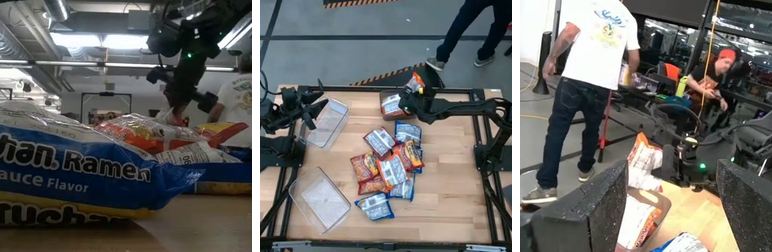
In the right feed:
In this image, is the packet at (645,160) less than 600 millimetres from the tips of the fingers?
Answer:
yes
